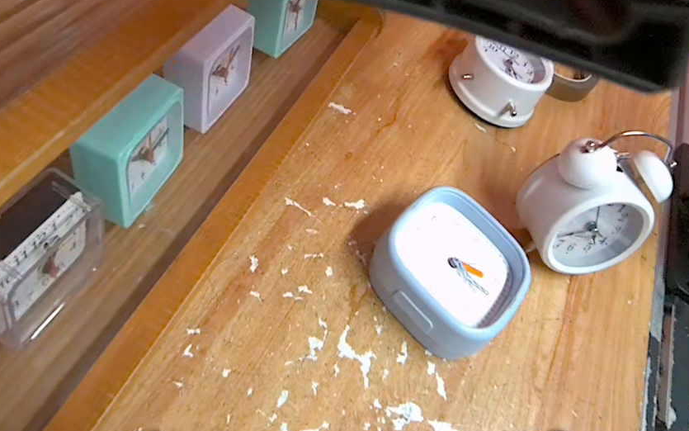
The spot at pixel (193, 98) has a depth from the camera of 33.7 centimetres.
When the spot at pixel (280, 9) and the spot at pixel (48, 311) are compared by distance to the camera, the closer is the spot at pixel (48, 311).
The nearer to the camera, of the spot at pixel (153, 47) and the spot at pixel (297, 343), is the spot at pixel (153, 47).
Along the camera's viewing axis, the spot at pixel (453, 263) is 36.9 centimetres out.
